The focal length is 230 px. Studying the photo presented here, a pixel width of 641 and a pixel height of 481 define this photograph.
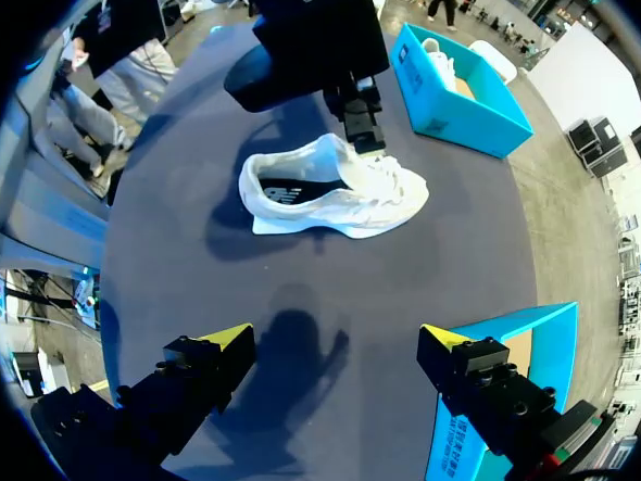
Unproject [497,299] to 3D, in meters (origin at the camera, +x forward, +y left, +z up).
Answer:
(0.354, -0.358, -0.120)

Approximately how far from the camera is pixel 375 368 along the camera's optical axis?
306 mm

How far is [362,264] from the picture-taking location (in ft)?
1.14

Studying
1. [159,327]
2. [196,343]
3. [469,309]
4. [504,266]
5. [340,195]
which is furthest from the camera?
[504,266]

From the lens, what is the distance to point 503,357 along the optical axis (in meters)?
0.06

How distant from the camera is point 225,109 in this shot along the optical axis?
0.41 m

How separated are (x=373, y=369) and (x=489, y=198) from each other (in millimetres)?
444

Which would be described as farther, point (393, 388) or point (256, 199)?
point (393, 388)

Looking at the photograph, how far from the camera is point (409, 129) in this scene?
0.44m

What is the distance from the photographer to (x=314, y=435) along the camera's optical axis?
0.27m

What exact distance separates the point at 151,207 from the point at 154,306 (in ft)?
0.58

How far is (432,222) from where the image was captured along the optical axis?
0.38m

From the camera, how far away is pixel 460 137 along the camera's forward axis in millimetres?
417

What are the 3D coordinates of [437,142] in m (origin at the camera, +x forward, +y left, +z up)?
(0.437, -0.260, 0.225)

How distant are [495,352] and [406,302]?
293 millimetres

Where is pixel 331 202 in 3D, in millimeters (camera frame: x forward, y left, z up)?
(269, -13, 45)

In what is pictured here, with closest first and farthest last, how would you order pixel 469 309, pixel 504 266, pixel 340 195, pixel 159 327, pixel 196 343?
1. pixel 196 343
2. pixel 340 195
3. pixel 159 327
4. pixel 469 309
5. pixel 504 266

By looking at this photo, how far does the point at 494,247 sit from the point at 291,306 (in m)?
0.42

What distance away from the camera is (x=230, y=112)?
0.40 metres

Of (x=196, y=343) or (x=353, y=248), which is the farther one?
(x=353, y=248)

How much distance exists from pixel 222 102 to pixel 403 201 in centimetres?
43.7

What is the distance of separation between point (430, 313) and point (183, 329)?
40.3 centimetres

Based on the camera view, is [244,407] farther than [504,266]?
No
